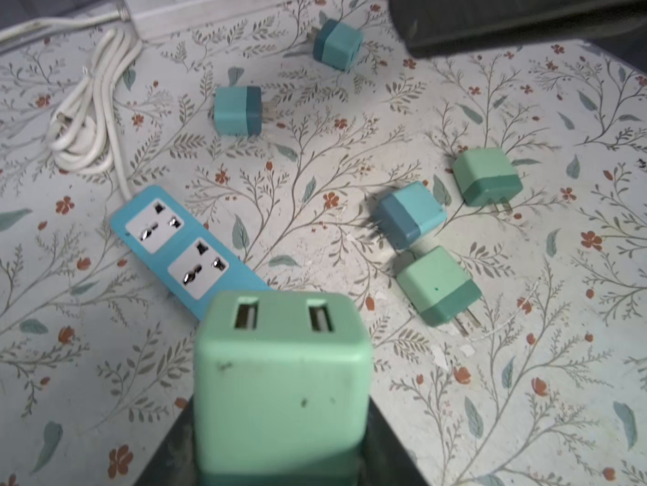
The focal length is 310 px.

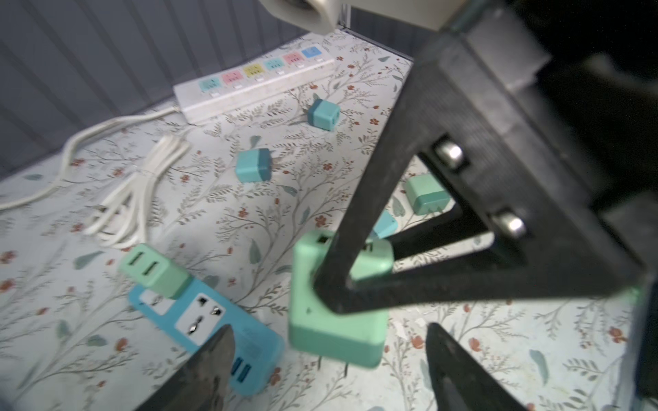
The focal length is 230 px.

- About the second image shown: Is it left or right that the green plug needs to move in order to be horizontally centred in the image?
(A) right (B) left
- (A)
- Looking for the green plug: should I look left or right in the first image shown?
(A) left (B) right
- (B)
